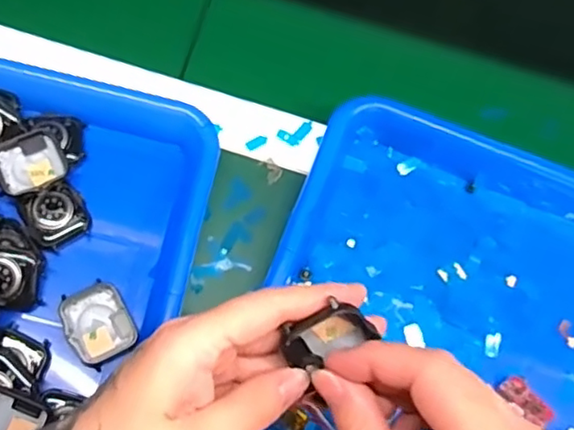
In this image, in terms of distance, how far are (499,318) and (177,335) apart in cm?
24.1

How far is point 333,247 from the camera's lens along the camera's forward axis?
39.3cm

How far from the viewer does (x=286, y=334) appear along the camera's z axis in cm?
25.8

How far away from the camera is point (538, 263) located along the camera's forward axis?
1.387 feet

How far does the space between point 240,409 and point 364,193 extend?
20.3 centimetres

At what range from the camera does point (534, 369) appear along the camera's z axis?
0.396 meters

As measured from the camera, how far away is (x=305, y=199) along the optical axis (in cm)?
38.0

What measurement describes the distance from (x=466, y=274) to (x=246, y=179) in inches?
5.96

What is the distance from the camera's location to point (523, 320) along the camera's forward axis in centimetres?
40.6

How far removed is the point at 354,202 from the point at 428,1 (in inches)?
31.79

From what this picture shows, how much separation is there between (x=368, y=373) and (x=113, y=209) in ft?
0.689

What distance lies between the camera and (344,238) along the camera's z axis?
39.6 cm

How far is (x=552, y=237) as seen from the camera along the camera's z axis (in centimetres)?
43.3

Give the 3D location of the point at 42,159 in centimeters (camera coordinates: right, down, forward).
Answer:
(-15.5, -3.5, 36.3)

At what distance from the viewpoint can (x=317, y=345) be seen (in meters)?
0.271

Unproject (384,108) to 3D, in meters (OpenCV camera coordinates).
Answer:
(0.059, -0.067, 0.414)

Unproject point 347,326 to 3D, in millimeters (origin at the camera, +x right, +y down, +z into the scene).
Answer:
(25, 50, 270)
